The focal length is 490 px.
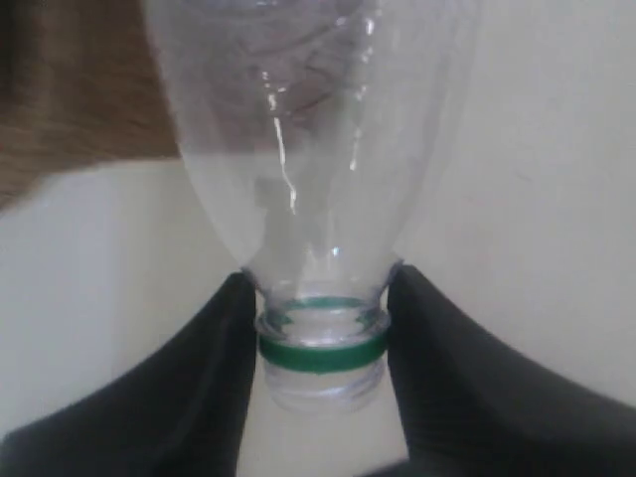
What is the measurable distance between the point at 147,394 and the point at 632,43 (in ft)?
0.998

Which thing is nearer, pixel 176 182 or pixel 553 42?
pixel 553 42

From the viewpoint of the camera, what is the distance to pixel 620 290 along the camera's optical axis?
29.1cm

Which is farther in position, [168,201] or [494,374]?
[168,201]

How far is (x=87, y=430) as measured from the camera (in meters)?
0.061

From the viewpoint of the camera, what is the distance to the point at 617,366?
0.973 feet

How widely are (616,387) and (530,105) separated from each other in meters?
0.178

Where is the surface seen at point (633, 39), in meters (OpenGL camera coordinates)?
(0.173, 0.097, -0.269)

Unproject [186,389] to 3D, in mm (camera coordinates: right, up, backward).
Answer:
(-19, -26, -73)

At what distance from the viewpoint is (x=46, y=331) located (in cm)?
50.7

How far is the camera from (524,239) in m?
0.313

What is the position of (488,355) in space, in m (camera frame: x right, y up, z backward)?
(0.029, -0.023, -0.082)

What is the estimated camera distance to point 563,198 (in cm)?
29.8

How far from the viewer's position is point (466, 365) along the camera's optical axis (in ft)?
0.257

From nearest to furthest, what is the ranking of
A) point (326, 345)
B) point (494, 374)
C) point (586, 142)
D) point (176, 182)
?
point (494, 374) → point (326, 345) → point (586, 142) → point (176, 182)

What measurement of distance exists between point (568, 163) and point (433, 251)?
102mm

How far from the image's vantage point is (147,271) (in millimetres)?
509

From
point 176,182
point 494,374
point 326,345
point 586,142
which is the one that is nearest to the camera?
point 494,374

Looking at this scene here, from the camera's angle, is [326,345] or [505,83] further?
[505,83]

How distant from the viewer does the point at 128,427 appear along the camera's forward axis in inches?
2.45

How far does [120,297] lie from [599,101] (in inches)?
18.72

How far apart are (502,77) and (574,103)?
4.5cm

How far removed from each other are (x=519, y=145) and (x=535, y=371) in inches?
10.06
